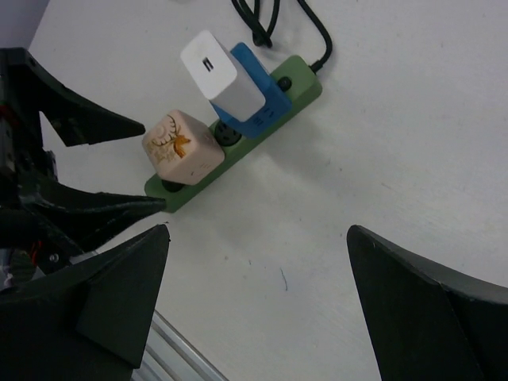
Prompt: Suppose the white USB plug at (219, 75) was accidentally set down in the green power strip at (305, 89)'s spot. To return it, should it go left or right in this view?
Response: left

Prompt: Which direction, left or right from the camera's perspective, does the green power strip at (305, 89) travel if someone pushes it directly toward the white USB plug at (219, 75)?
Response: left

